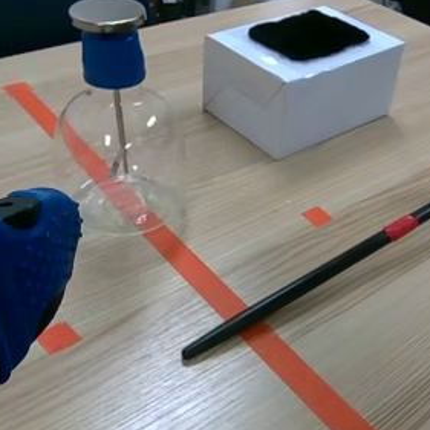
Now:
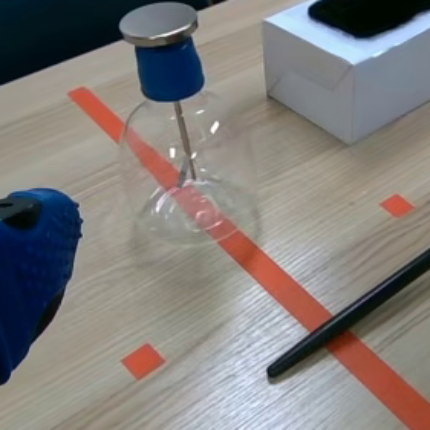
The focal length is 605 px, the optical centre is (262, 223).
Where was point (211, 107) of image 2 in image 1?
[150, 102]
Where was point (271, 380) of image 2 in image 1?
[185, 362]
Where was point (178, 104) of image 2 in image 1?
[117, 94]
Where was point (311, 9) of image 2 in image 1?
[251, 31]
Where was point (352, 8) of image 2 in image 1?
[290, 34]
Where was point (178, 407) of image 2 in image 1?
[90, 382]
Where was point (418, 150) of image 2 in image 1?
[340, 170]
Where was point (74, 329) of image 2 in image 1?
out of view
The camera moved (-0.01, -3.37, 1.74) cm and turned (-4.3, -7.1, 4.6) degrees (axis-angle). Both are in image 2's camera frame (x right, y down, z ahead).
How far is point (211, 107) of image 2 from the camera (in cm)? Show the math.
Same point in image 1: (150, 102)
Lens distortion: small
Without the rotation = (150, 102) rotated by (4.3, 7.1, -4.6) degrees = (214, 63)
Disparity in y = 63 − 107 = -44 px
Pixels from centre = 63 − 223 = -160 px
Depth = (focal length × move down − pixels from centre × move ahead) ÷ disparity = (605 × (-3.37) − (-160) × 1.74) ÷ (-44) = (-2038.85 − (-278.4)) ÷ (-44) = -1760.45 ÷ (-44) = 40.0 cm
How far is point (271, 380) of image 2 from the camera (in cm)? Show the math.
Same point in image 1: (185, 362)
Lens distortion: small
Without the rotation = (185, 362) rotated by (4.3, 7.1, -4.6) degrees = (270, 317)
Disparity in y = 317 − 380 = -63 px
Pixels from centre = 317 − 223 = 94 px
Depth = (focal length × move down − pixels from centre × move ahead) ÷ disparity = (605 × (-3.37) − 94 × 1.74) ÷ (-63) = (-2038.85 − 163.56) ÷ (-63) = -2202.41 ÷ (-63) = 35.0 cm
